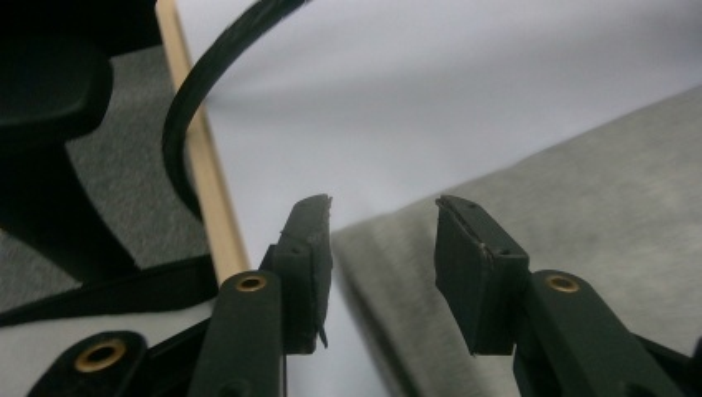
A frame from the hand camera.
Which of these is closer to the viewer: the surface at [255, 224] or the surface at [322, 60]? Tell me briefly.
the surface at [255, 224]
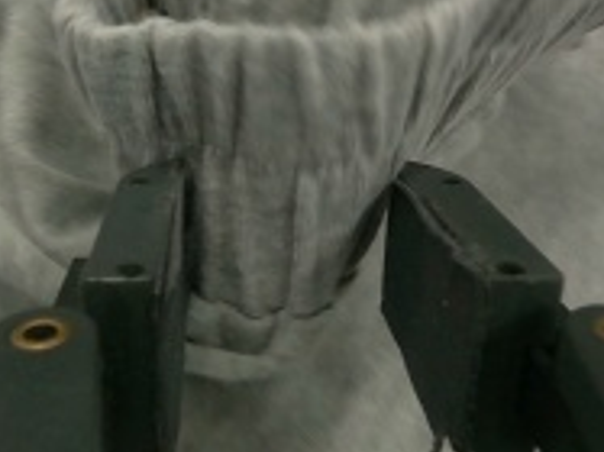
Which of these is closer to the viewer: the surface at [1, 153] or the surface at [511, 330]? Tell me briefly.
the surface at [511, 330]
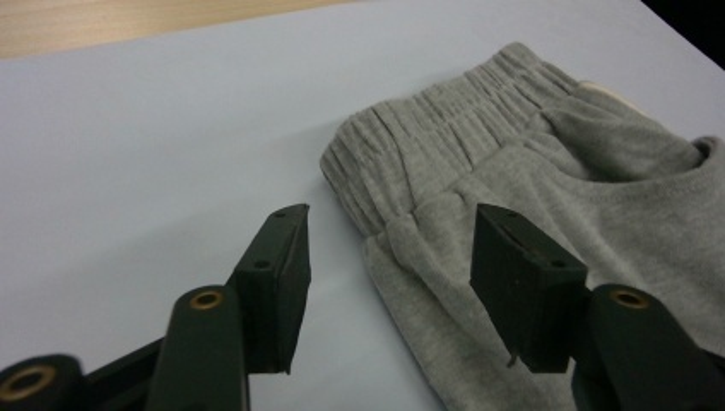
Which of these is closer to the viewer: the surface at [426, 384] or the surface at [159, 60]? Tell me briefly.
the surface at [426, 384]
